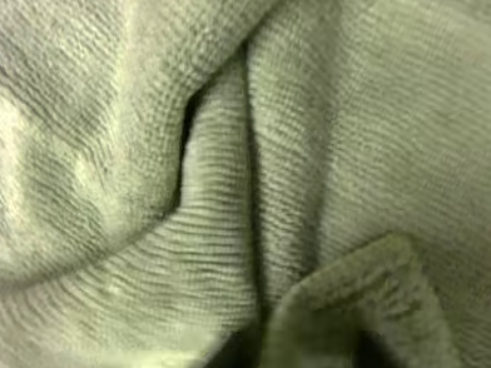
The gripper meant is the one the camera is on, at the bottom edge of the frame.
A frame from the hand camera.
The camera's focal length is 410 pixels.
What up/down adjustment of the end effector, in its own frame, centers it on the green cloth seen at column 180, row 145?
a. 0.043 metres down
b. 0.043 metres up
b. 0.043 metres up
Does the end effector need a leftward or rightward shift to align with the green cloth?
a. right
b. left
b. left
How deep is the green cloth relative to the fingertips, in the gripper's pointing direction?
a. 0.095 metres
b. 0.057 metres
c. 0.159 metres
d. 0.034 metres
d. 0.034 metres
